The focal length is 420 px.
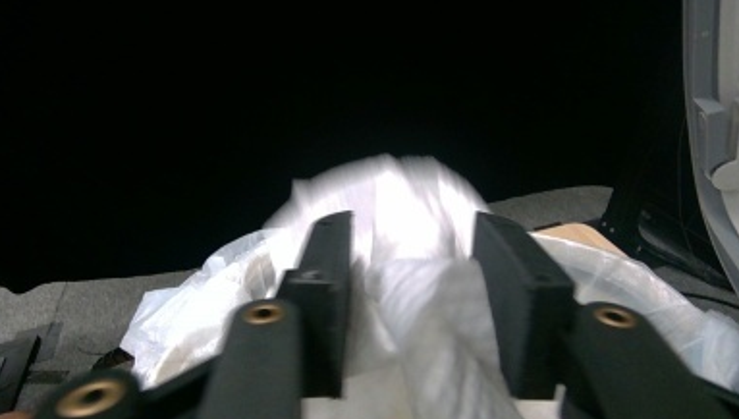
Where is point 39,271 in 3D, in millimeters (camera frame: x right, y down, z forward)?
(-870, 163, 1094)

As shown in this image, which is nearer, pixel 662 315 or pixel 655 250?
pixel 662 315

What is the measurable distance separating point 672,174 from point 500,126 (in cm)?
67.6

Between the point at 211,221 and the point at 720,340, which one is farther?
the point at 211,221

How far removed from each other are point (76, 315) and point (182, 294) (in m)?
1.427

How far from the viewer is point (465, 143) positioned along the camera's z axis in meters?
1.167

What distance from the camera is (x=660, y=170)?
1.399 m

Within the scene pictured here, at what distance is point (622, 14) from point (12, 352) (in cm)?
191.9

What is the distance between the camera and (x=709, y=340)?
0.498 ft

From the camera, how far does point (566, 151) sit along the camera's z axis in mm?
1330

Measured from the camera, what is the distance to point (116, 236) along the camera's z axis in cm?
107.2

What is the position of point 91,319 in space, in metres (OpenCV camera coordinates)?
(-0.862, 0.341, 1.286)

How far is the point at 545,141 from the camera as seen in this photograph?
4.198ft

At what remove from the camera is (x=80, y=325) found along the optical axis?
1267 millimetres

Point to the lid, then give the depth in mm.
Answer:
(736, 128), 148 mm

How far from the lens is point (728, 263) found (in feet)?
0.533

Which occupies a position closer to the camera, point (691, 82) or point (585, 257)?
point (691, 82)

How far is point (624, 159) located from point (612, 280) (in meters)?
1.482
